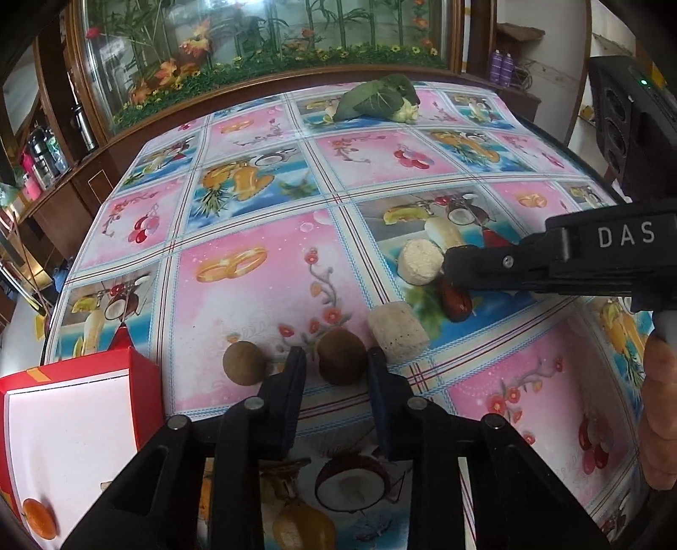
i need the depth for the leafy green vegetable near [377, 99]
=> I'd say 30 centimeters.
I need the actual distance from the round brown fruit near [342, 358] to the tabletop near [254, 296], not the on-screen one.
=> Roughly 7 centimeters in a straight line.
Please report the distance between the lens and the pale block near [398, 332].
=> The depth is 11 centimeters.
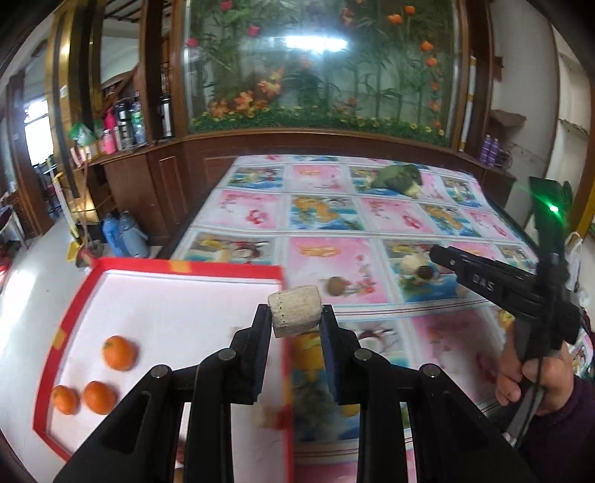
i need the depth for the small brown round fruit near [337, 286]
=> I'd say 28 centimeters.
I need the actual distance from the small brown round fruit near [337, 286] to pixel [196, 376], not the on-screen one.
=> Roughly 23 centimeters in a straight line.
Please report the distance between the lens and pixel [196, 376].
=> The depth is 6 centimeters.
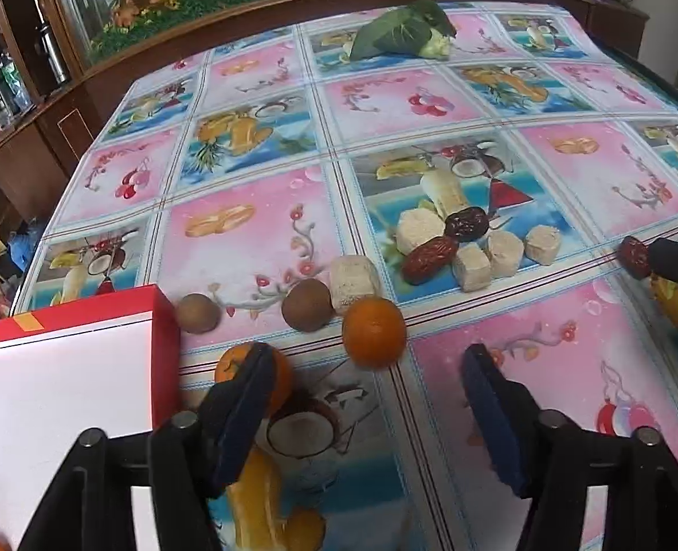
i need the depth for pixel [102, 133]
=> I'd say 37 centimeters.
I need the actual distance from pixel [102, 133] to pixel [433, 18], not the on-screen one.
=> Roughly 45 centimeters in a straight line.
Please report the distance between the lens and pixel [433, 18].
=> The depth is 32 centimeters.
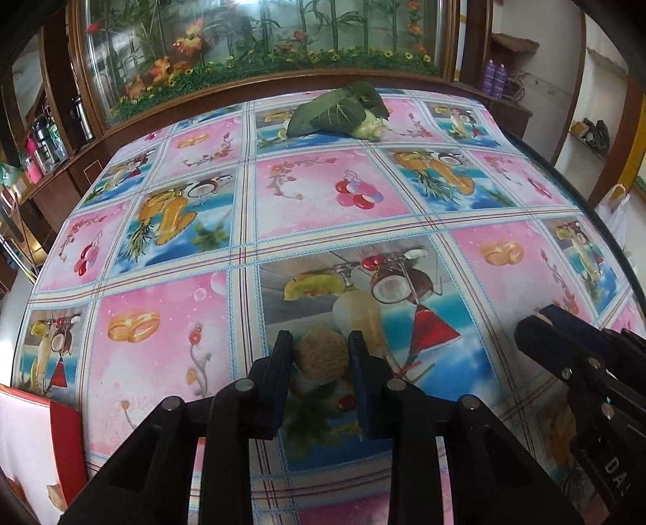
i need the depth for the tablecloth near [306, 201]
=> I'd say 20 centimeters.
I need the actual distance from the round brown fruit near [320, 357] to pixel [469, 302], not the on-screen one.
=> Roughly 10 centimeters in a straight line.
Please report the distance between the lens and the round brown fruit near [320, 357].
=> The depth is 11 centimeters.
